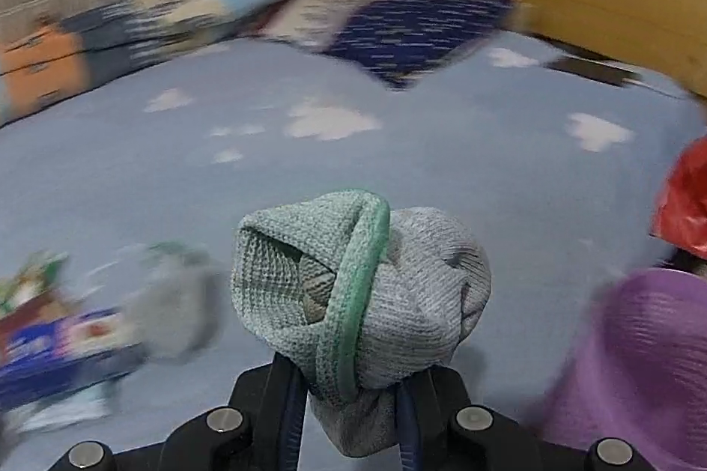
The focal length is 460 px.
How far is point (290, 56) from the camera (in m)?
0.889
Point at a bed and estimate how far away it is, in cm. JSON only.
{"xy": [426, 176], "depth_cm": 51.5}
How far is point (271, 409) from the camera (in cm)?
8.1
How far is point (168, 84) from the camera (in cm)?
80.4
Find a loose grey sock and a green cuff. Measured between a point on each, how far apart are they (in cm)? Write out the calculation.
Loose grey sock: pixel (171, 311), depth ≈ 35.3 cm
Green cuff: pixel (359, 281), depth ≈ 9.0 cm
Gap across the image ≈ 16.4 cm
Depth gap = 35.3 - 9.0 = 26.3 cm
Straight-line distance = √(gap across the image² + depth gap²) = √(16.4² + 26.3²) = 31.0 cm
